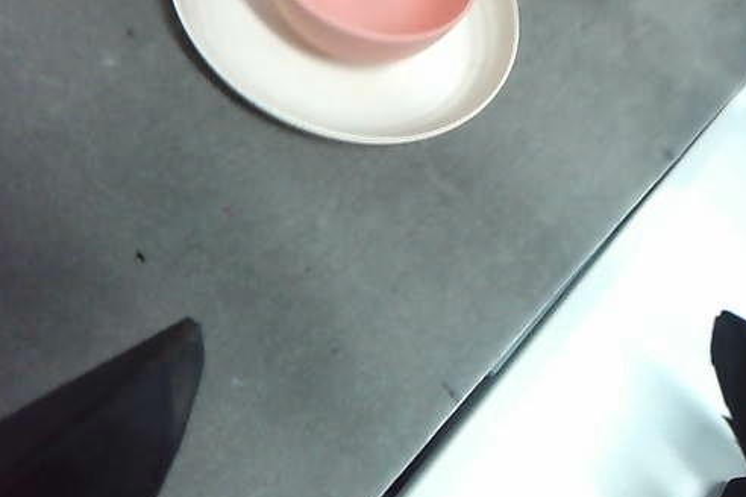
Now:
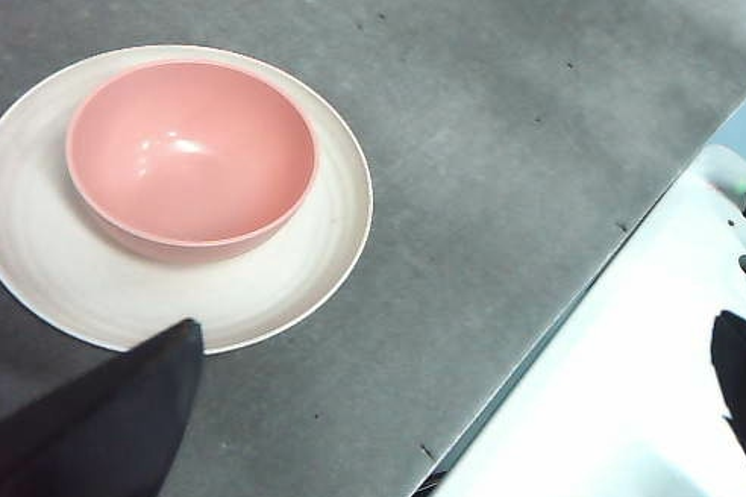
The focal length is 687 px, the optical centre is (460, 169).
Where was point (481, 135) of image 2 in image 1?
[520, 44]
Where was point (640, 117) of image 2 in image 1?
[696, 28]
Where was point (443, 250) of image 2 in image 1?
[473, 175]
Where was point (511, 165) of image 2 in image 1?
[551, 80]
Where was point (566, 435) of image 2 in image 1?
[595, 378]
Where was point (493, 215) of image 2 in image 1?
[529, 137]
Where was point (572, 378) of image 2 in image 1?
[604, 317]
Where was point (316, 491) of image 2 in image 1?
[332, 431]
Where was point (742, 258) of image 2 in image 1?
out of view
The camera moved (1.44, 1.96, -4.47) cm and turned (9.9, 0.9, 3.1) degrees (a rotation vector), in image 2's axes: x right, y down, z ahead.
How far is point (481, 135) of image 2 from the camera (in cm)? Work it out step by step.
Same point in image 1: (520, 44)
Lens distortion: small
Corrected for the turn = (520, 44) rotated by (-9.9, -0.9, -3.1) degrees = (505, 161)
Parallax in y = 161 - 135 = 26 px
Pixels from centre = 161 - 169 = -8 px
Depth = (focal length * move down - pixels from centre * move ahead) / parallax = (687 * 1.96 - (-8) * (-4.47)) / 26 = (1346.52 - 35.76) / 26 = 1310.76 / 26 = 50.4 cm
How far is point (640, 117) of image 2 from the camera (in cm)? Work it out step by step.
Same point in image 1: (696, 28)
Lens distortion: small
Corrected for the turn = (696, 28) rotated by (-9.9, -0.9, -3.1) degrees = (674, 137)
Parallax in x = 674 - 640 = 34 px
Pixels from centre = 674 - 460 = 214 px
Depth = (focal length * move right - pixels from centre * move ahead) / parallax = (687 * 1.44 - 214 * (-4.47)) / 34 = (989.28 - (-956.58)) / 34 = 1945.86 / 34 = 57.2 cm
